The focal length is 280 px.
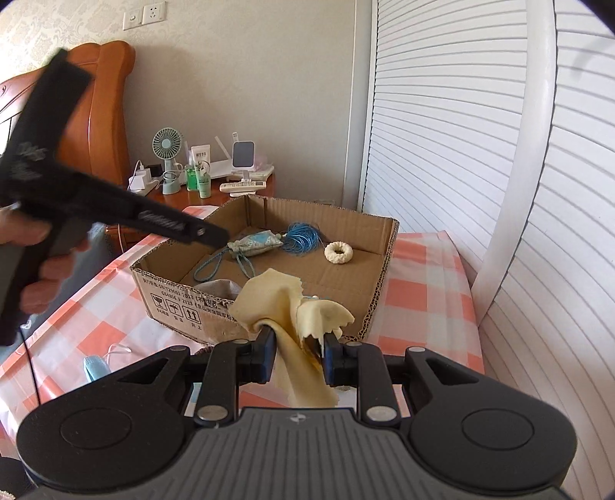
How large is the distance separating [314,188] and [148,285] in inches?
36.46

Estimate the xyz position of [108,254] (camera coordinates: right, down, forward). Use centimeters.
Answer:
(-54.9, -2.8, 70.1)

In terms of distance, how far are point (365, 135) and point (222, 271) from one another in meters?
0.834

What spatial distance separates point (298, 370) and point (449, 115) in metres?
0.564

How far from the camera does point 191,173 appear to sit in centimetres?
81.5

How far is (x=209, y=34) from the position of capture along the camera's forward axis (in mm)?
732

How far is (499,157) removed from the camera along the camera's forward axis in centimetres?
34.1

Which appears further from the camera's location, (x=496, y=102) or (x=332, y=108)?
(x=332, y=108)

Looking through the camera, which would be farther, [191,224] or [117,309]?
[117,309]

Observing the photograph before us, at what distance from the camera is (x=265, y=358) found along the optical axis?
94mm

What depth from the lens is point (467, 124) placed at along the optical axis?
40.4cm

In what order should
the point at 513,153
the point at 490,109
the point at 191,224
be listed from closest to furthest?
the point at 191,224
the point at 513,153
the point at 490,109

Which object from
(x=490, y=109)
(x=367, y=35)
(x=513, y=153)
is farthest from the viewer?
(x=367, y=35)

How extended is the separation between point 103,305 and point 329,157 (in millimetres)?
936

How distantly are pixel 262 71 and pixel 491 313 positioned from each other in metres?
0.987

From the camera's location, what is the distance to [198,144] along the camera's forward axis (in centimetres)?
96.6

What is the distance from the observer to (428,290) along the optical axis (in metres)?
0.372

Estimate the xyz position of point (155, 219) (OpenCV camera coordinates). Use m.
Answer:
(-0.082, -0.026, 0.148)

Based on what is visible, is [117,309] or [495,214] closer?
[117,309]

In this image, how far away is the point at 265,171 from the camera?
0.923 meters

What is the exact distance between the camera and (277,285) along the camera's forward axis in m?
0.141

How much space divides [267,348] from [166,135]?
88.9 cm

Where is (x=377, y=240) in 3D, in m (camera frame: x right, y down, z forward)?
(0.121, -0.035, 0.428)
